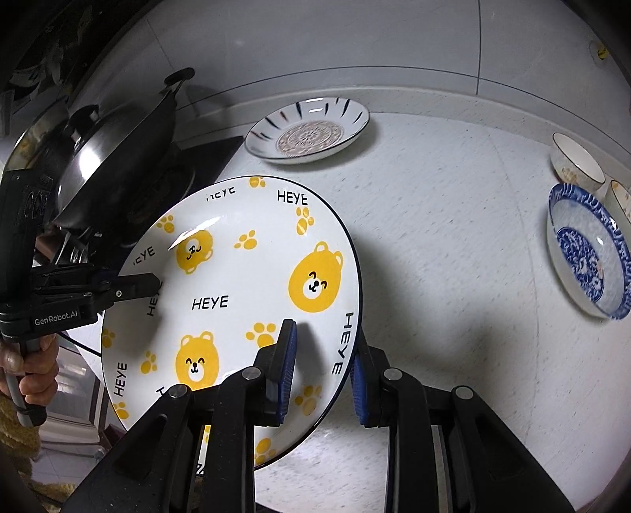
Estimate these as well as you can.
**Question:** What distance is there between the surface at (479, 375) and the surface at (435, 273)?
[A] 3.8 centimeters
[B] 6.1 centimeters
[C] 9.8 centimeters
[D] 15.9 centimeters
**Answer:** C

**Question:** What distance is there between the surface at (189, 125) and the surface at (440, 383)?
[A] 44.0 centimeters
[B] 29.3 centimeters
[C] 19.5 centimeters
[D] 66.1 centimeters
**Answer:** D

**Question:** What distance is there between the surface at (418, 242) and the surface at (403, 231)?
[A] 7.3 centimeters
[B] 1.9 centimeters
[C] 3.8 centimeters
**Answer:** B

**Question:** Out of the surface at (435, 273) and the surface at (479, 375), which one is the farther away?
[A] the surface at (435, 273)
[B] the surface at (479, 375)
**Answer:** A

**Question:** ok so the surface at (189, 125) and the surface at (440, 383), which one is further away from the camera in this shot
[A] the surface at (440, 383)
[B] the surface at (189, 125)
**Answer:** B

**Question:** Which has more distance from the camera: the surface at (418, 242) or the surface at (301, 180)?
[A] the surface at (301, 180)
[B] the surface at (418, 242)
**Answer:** A

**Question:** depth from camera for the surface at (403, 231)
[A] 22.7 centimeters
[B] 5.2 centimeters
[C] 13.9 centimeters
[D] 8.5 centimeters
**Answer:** A

